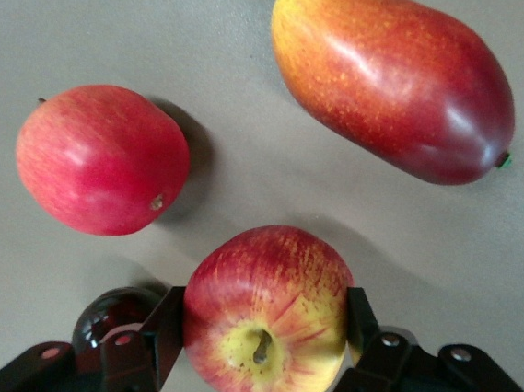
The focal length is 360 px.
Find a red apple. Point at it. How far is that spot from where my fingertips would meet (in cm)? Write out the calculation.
Where the fingertips would meet: at (266, 314), depth ~ 16.4 cm
Red apple: at (103, 161), depth ~ 15.7 cm
Forward = object depth - fingertip depth = 15.7 - 16.4 = -0.7 cm
Right of the fingertips ~ -7.2 cm
Down from the fingertips ~ -7.0 cm
Straight-line distance = sqrt(forward**2 + right**2 + down**2) = sqrt((-0.7)**2 + (-7.2)**2 + (-7.0)**2) = 10.1 cm
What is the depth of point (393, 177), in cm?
19.8
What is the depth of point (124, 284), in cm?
24.7
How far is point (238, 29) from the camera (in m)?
0.199
